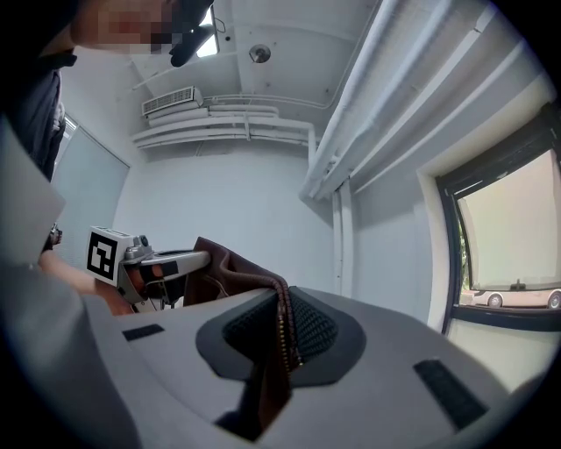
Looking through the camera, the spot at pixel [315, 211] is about 1.7 metres away.
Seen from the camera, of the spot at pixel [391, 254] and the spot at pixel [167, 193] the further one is the spot at pixel [167, 193].
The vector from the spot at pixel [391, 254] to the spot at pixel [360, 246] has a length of 0.4 metres.
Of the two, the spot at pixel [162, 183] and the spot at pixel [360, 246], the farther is the spot at pixel [162, 183].
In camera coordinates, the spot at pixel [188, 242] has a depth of 1.5 metres.
